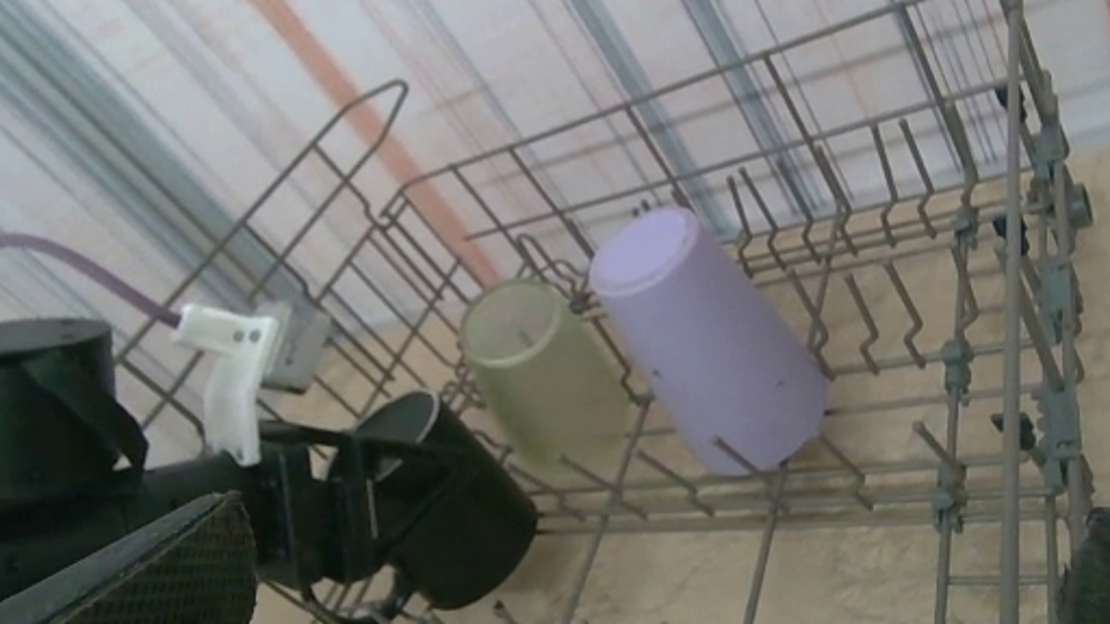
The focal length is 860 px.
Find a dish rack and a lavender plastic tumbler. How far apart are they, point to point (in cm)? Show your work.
Dish rack: pixel (837, 616), depth ~ 40.9 cm
Lavender plastic tumbler: pixel (736, 378), depth ~ 41.4 cm
Gap in the image plane ~ 12.4 cm
Depth gap = 41.4 - 40.9 = 0.5 cm
Total distance = sqrt(gap in the image plane**2 + depth gap**2) = sqrt(12.4**2 + 0.5**2) = 12.4 cm
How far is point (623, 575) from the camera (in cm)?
49.6
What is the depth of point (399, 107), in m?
0.770
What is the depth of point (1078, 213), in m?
0.486
